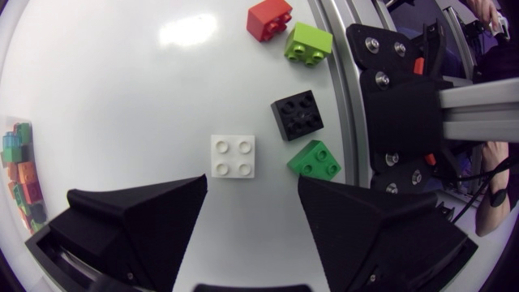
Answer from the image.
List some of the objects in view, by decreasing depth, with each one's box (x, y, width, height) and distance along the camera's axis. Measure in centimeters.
1. green toy brick: [288, 140, 53, 41], 13.6 cm
2. black toy brick: [271, 90, 53, 51], 13.6 cm
3. white toy brick: [211, 135, 44, 43], 13.1 cm
4. lime green toy brick: [285, 22, 47, 45], 12.2 cm
5. red toy brick: [247, 0, 45, 41], 11.9 cm

